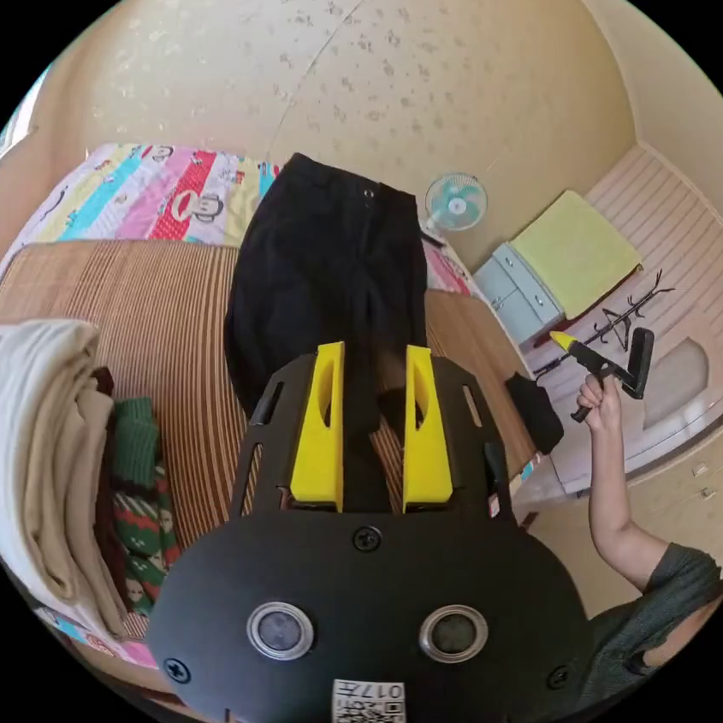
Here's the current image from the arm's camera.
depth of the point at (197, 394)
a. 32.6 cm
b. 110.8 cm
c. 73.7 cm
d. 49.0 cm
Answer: a
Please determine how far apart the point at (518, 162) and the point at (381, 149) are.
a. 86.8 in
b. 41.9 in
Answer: b
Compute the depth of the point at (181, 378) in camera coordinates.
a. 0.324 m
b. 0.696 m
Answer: a
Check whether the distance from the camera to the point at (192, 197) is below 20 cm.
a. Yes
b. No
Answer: b
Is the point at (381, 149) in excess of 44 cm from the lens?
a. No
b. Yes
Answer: b
